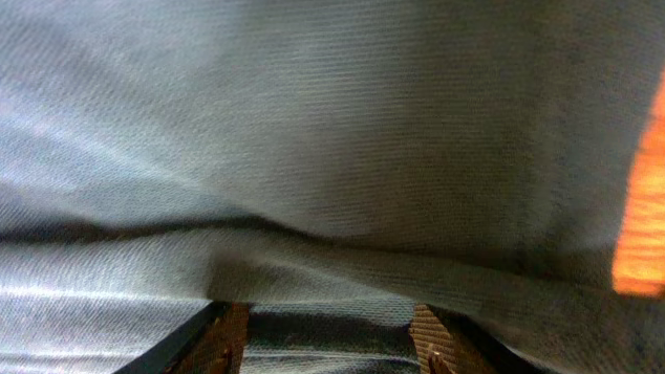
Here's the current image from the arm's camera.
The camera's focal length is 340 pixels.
Along the camera's viewing axis, the spot at pixel column 250, row 276 is 8.1 cm out.
The estimated distance from the spot at pixel column 324, row 157 to the spot at pixel column 55, row 253 is 7.0 cm.
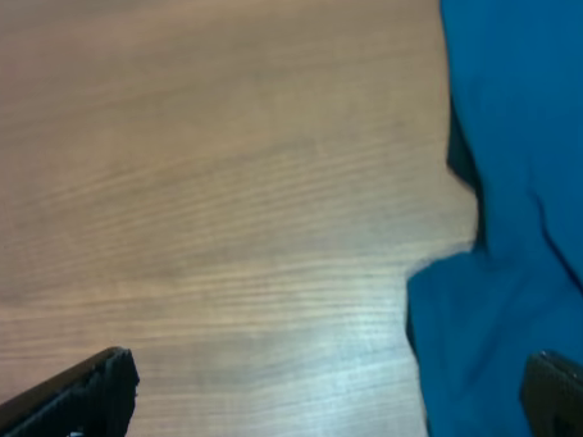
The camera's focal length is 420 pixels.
Along the camera's viewing axis, the spot at pixel column 549, row 221 is 28.5 cm out.
The estimated distance from the spot at pixel column 490, row 59 to the spot at pixel column 549, row 221 is 16.4 cm.
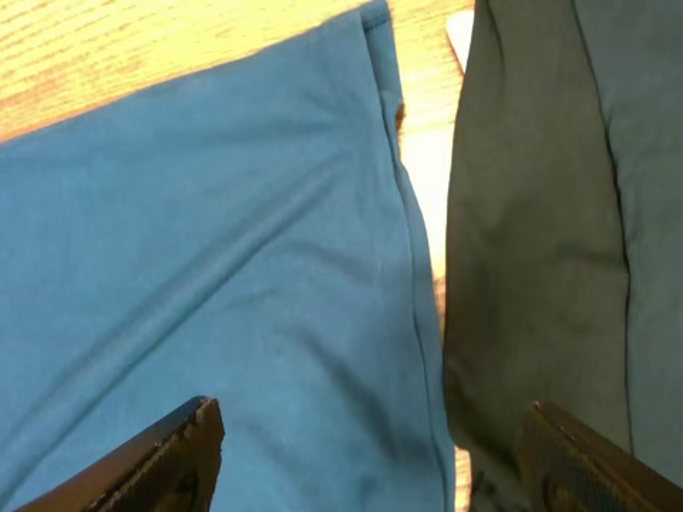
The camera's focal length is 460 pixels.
Along the camera's viewing axis, the spot at pixel column 41, row 60 is 31.3 cm out.
The estimated distance from the spot at pixel column 41, row 60 to the spot at pixel column 141, row 162 is 10.0 cm.
